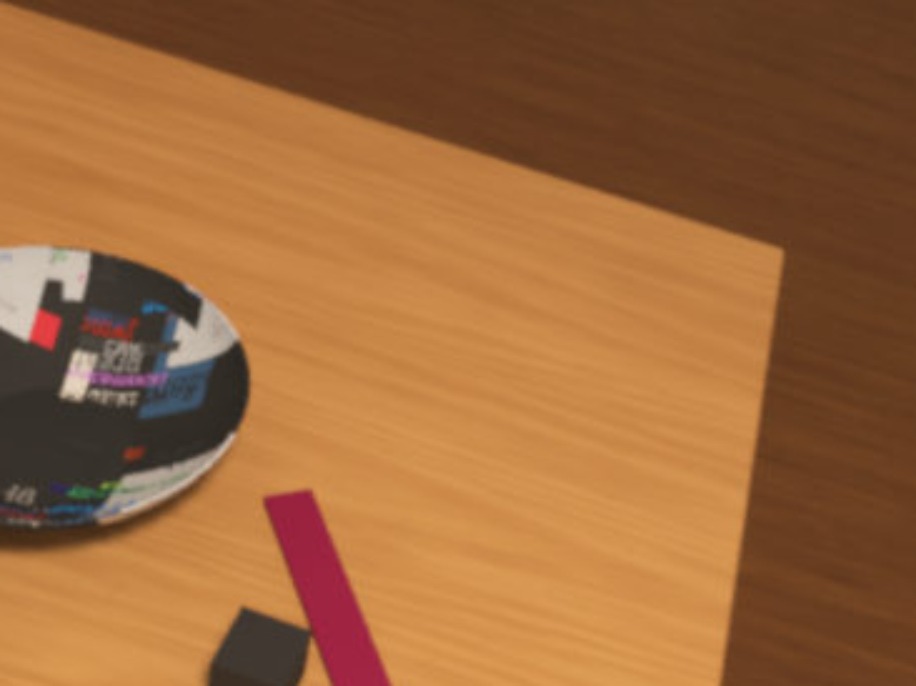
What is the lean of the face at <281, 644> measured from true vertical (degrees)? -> About 90°
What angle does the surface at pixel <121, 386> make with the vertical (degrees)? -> About 57°
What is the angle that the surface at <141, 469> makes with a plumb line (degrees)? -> About 58°
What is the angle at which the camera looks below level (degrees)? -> About 40°
